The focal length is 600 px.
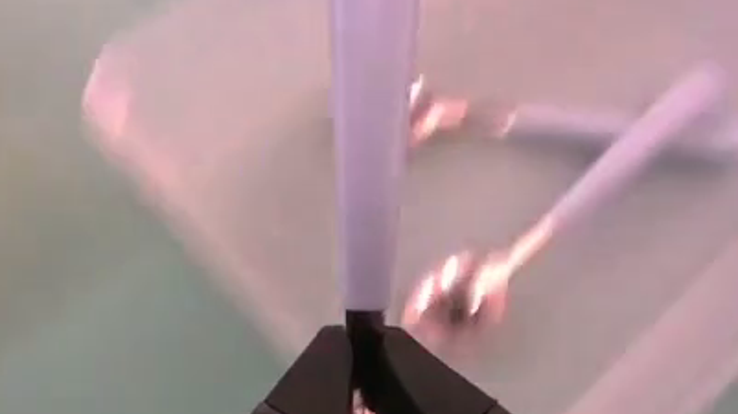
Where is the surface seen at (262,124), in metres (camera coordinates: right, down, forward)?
(-0.047, -0.036, 0.260)

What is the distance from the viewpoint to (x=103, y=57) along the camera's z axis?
268 millimetres

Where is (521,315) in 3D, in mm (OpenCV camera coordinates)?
(58, 42, 236)

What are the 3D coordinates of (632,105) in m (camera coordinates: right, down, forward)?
(0.112, -0.043, 0.272)

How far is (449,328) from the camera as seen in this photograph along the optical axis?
232 mm

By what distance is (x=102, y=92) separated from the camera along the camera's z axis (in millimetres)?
261

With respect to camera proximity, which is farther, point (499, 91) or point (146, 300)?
point (499, 91)

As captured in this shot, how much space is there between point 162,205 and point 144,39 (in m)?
0.084

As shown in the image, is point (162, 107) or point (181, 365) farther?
point (162, 107)

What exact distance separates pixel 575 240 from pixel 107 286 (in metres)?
0.189

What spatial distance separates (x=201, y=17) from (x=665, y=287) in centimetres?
23.1

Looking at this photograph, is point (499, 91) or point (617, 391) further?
point (499, 91)

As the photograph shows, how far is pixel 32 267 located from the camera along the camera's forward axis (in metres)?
0.230

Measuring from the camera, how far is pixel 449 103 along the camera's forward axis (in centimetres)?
26.4

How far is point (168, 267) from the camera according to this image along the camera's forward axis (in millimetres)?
234

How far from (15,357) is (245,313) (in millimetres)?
93

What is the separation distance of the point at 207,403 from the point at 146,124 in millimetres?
124

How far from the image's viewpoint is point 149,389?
217 millimetres

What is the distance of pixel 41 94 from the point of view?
259mm

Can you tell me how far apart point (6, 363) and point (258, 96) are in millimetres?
152

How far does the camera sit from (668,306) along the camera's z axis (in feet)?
0.792
